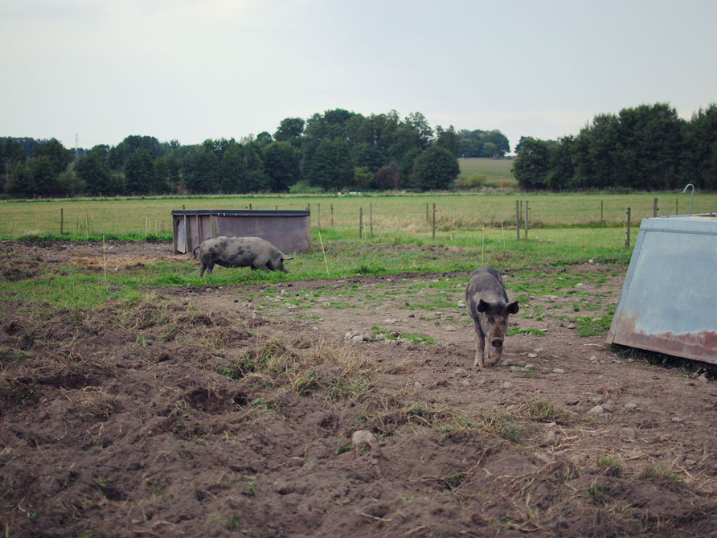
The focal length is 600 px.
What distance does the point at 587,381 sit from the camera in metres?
6.98

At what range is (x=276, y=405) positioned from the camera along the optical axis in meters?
5.78

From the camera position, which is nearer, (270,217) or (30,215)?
(270,217)

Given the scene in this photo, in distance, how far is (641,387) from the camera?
6697 millimetres

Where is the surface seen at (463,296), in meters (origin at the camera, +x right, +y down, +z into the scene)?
(2.16, 0.56, 12.41)

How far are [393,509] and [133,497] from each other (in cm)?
178

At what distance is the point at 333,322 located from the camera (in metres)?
10.1

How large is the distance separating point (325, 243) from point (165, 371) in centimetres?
1705

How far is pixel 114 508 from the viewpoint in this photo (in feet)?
13.0

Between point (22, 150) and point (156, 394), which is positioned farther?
point (22, 150)

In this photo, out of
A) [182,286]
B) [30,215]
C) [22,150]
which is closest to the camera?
[182,286]

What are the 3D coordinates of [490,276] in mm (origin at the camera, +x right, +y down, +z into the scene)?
(1840, 101, 8395)

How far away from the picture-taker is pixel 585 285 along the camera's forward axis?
45.7ft

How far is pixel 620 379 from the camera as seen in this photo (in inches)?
278

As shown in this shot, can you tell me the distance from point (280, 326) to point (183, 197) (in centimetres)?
6941

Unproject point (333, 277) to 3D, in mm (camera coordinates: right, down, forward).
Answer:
(-630, 207, 15457)

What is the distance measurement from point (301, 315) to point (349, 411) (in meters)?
5.14

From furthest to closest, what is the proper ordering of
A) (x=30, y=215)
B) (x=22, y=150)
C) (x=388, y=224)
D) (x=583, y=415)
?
(x=22, y=150), (x=30, y=215), (x=388, y=224), (x=583, y=415)

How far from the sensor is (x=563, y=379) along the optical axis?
7.07 m

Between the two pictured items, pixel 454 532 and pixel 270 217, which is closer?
pixel 454 532

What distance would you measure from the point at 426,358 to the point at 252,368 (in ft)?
7.42

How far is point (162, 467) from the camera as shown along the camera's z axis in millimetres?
4447

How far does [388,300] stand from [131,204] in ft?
176
